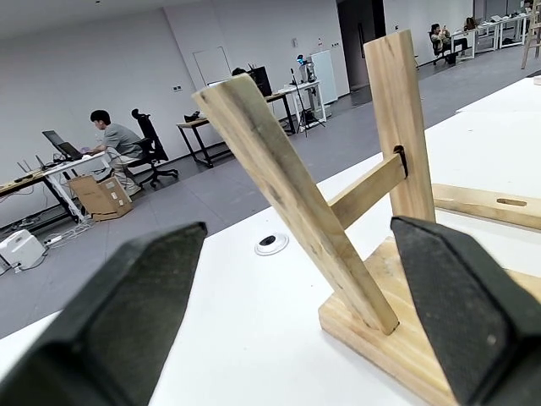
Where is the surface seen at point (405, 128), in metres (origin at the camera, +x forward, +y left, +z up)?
(0.216, -0.104, 0.074)

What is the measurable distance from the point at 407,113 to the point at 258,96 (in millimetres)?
139

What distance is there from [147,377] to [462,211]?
42.1 centimetres

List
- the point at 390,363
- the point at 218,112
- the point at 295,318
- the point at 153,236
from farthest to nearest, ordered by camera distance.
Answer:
the point at 295,318 → the point at 390,363 → the point at 218,112 → the point at 153,236

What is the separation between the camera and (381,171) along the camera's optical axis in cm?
21.7

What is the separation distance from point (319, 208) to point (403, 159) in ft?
0.392

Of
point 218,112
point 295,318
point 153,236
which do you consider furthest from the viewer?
point 295,318

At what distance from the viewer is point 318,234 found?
166mm

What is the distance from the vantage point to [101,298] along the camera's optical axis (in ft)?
0.169

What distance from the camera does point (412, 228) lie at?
0.268ft

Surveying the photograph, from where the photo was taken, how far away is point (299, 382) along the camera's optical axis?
22.7cm

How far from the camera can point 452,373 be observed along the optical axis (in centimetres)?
6.6

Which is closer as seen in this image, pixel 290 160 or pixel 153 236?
pixel 153 236

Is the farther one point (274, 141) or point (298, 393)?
point (298, 393)

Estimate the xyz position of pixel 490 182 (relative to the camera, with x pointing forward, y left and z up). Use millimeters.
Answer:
(418, -342, 56)

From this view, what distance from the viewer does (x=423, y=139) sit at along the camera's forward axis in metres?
0.220

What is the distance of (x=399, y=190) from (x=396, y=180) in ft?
0.081

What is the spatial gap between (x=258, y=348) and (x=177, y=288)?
0.730ft

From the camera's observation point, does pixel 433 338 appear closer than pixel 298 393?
Yes

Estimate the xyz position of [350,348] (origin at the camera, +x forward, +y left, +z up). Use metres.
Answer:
(0.240, -0.065, -0.123)

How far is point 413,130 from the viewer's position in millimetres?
214

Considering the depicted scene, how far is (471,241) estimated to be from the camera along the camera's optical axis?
65 millimetres

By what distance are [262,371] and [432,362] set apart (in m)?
0.146
